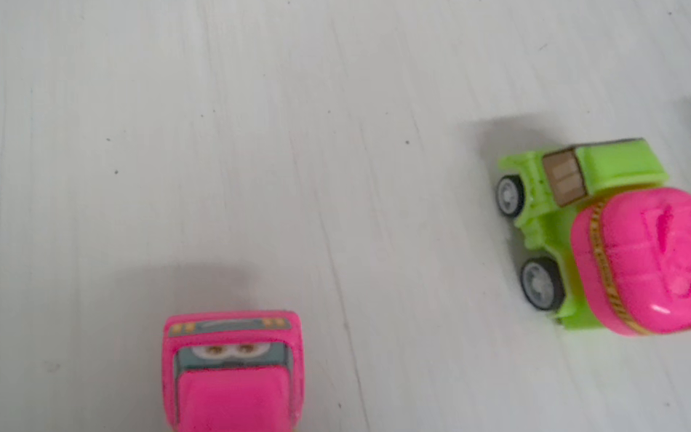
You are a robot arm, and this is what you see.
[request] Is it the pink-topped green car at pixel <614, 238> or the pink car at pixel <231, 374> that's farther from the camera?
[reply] the pink-topped green car
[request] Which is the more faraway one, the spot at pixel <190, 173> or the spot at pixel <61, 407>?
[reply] the spot at pixel <190, 173>
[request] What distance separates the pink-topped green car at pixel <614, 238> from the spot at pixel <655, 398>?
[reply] 4.9 cm
